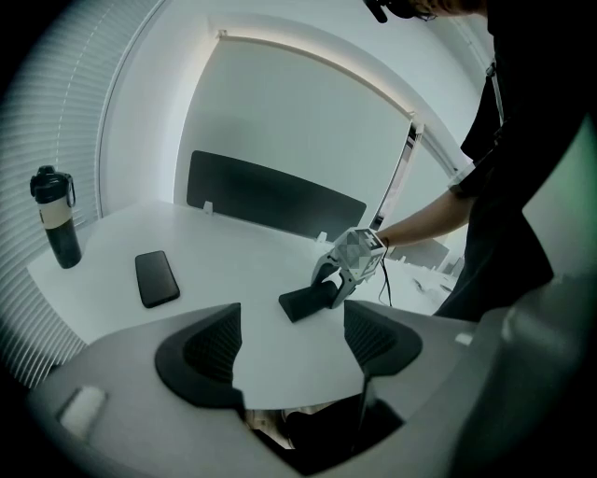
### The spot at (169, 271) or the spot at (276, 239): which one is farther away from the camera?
The spot at (276, 239).

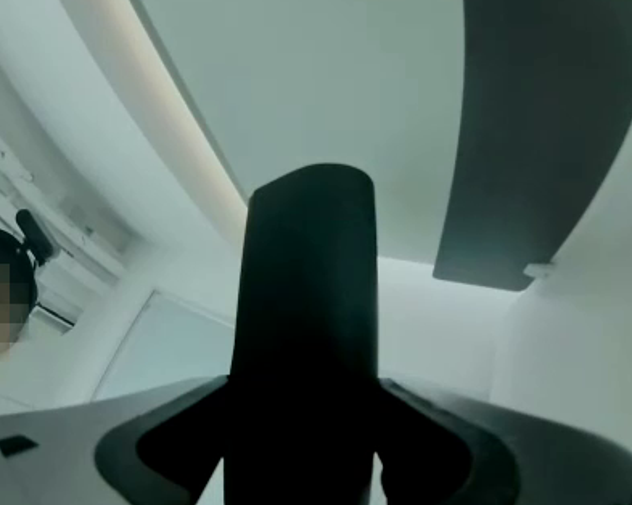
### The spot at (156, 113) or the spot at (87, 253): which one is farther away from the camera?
The spot at (87, 253).

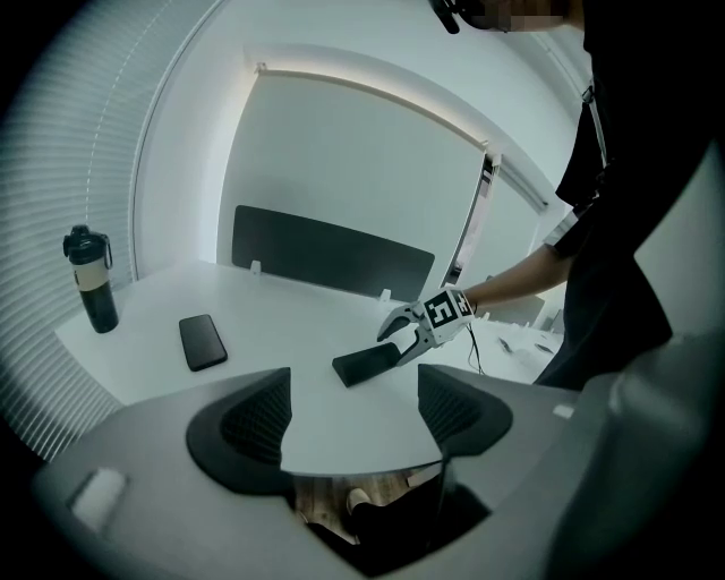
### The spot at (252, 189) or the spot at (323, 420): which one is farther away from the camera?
The spot at (252, 189).

